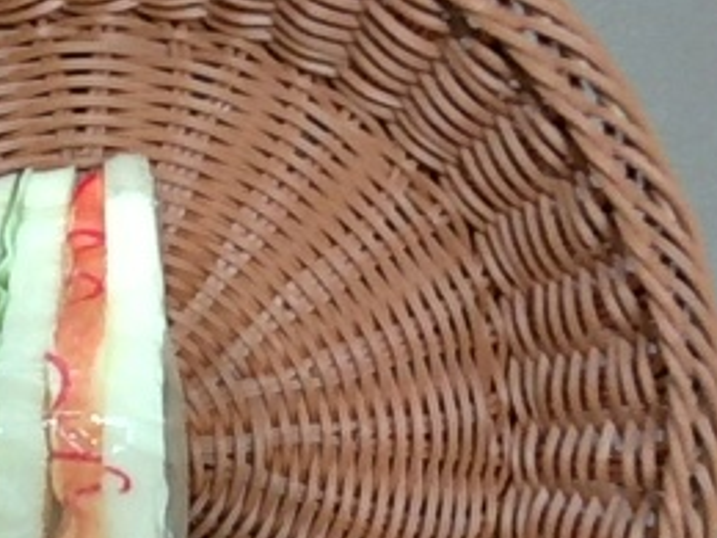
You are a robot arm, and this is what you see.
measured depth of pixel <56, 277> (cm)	22.4
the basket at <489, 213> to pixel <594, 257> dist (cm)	3.3
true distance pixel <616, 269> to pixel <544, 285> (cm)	2.5
